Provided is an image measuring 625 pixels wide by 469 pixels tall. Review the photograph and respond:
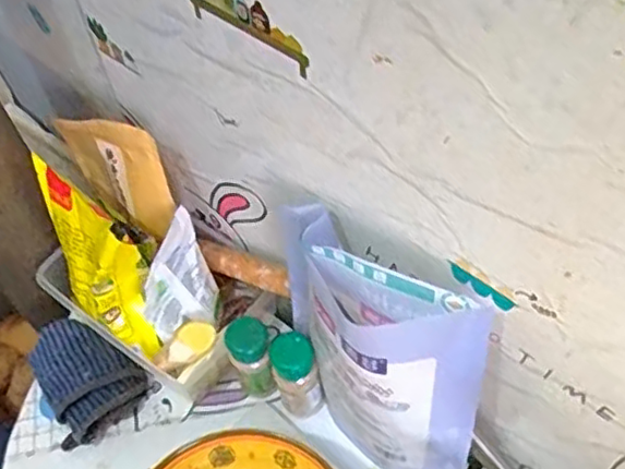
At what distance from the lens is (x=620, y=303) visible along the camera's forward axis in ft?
1.16

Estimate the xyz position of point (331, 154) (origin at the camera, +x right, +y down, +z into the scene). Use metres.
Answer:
(0.012, -0.052, 0.453)

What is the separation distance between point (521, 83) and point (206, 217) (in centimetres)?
46.0

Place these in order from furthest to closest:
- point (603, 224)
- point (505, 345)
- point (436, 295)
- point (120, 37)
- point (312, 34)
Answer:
1. point (120, 37)
2. point (505, 345)
3. point (436, 295)
4. point (312, 34)
5. point (603, 224)

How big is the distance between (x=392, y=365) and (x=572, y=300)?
0.12 meters

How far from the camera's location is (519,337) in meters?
0.44

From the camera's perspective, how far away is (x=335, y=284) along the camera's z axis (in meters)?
0.46

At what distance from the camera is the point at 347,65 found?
376 millimetres

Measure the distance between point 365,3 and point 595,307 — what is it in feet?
0.64

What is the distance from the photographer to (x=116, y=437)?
65.4cm

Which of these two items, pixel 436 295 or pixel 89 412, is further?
pixel 89 412

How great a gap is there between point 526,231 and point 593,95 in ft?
0.32

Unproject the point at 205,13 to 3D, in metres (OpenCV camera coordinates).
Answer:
(-0.067, -0.139, 0.438)

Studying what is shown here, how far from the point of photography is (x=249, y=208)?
0.62 m

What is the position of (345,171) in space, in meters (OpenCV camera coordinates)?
(0.021, -0.041, 0.457)

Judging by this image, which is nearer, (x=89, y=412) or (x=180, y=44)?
(x=180, y=44)

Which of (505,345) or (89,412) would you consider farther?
(89,412)

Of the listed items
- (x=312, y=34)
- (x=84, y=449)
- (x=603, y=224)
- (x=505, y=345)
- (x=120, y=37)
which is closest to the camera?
(x=603, y=224)

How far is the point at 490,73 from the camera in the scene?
309 mm

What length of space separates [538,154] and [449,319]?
0.409ft

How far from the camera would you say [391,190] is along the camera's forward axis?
42.8 centimetres

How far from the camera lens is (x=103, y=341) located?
674 millimetres

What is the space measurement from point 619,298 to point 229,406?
416mm
